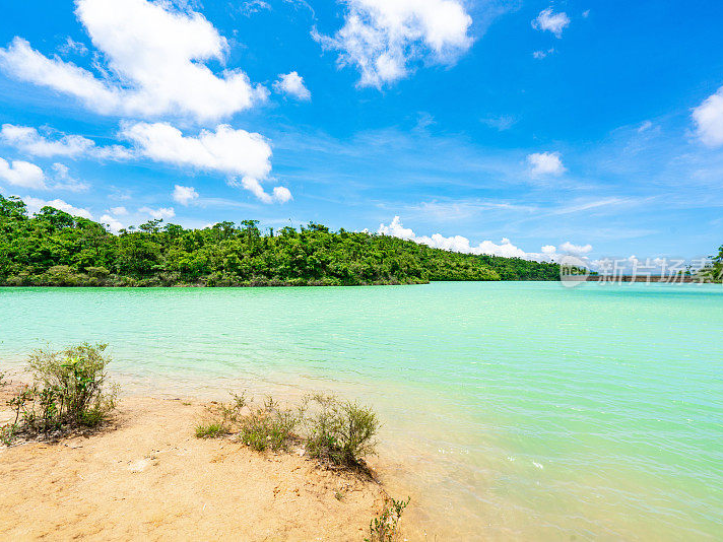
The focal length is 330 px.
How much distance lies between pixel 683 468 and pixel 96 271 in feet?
249

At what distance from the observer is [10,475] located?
3940 millimetres

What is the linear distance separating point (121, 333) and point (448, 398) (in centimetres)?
1497

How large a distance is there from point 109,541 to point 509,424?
19.2 feet

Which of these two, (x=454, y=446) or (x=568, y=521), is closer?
(x=568, y=521)

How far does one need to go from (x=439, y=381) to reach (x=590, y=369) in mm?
4885

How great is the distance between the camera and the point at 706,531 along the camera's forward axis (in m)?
3.47

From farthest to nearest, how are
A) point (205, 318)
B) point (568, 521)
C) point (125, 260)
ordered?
point (125, 260) → point (205, 318) → point (568, 521)

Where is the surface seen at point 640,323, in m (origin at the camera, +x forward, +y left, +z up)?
(19.71, -17.38, -3.29)

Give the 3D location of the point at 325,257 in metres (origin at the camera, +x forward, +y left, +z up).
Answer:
(74.67, 7.83, 2.93)

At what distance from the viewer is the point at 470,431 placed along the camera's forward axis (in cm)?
577

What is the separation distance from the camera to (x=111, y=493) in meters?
3.67

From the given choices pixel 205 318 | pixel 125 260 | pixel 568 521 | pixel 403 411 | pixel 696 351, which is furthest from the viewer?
pixel 125 260

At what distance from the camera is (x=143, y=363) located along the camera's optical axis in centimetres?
1032

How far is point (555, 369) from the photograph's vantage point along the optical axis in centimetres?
953

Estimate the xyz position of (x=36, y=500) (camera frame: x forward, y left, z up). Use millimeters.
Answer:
(3466, 3212, -2286)

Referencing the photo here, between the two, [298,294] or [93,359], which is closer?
[93,359]

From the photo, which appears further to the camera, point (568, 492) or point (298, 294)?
point (298, 294)

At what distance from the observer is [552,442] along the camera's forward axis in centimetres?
540

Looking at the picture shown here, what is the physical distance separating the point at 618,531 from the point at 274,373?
791cm

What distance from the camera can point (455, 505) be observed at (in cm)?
385

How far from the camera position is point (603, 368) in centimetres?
969

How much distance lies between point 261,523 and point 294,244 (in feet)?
242
